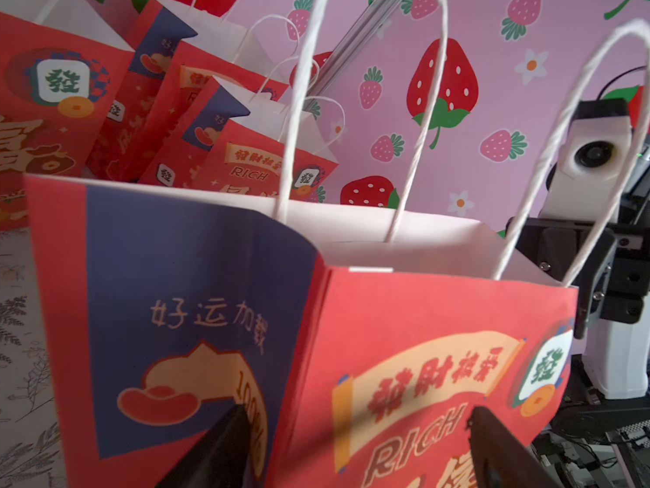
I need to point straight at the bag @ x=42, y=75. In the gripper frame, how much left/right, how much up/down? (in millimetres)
264 to the left; 100 up
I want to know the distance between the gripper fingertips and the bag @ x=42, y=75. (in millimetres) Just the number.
351
